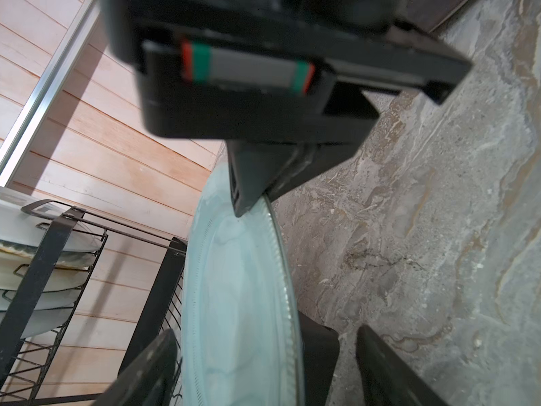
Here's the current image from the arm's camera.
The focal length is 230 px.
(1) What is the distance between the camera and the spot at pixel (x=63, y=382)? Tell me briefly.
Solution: From the lens, the spot at pixel (x=63, y=382) is about 0.484 m away.
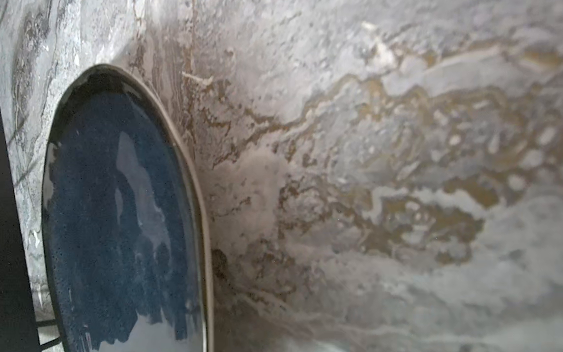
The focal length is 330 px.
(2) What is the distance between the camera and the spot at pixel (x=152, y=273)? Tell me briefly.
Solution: From the lens, the spot at pixel (x=152, y=273) is about 0.122 m away.
